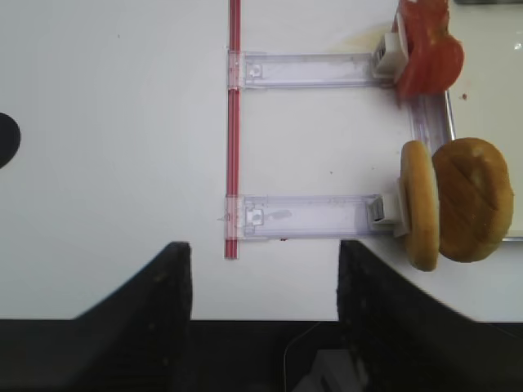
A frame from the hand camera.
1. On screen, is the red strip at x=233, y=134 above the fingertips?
yes
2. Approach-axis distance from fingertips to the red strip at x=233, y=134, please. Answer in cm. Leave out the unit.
24.8
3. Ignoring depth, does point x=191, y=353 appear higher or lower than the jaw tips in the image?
lower
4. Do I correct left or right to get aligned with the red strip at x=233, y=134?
left
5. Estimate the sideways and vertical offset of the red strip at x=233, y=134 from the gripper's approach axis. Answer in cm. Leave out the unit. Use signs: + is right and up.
[-2.5, -2.6]
